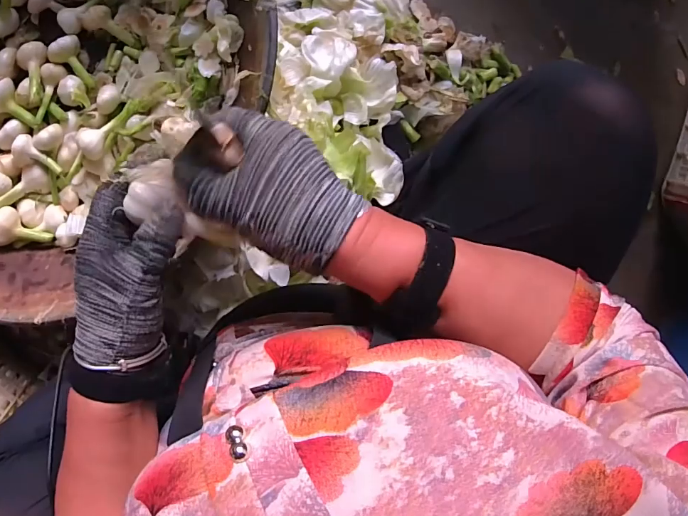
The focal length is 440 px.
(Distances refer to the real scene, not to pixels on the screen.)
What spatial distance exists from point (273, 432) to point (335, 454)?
34 millimetres

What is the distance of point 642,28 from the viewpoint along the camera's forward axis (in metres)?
0.72

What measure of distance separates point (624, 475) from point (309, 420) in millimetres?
154

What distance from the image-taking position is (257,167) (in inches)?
9.68

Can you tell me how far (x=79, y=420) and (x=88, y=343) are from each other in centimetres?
6.2

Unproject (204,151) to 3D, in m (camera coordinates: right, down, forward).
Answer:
(-0.082, -0.064, 0.247)

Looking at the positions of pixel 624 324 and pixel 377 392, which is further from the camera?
pixel 624 324

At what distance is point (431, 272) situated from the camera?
0.27 m

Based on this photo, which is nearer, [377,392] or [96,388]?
[377,392]

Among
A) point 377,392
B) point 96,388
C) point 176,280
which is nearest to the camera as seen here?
point 377,392

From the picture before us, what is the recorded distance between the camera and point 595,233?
0.29 m

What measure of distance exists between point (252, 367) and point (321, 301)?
84 mm

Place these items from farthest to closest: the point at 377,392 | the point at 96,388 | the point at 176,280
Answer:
the point at 176,280
the point at 96,388
the point at 377,392

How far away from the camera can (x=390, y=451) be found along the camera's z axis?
0.596 ft

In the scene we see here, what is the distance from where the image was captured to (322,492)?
17.2cm

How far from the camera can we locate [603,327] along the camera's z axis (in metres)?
0.25

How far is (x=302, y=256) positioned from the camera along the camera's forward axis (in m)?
0.26

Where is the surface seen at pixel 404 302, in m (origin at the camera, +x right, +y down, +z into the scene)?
(0.039, 0.028, 0.276)

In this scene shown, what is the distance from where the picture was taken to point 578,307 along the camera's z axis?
26.3 centimetres

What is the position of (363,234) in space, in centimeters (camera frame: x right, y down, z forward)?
(1.1, -1.4, 25.9)

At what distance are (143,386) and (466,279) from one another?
0.23m

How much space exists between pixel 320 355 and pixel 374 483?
0.12 m
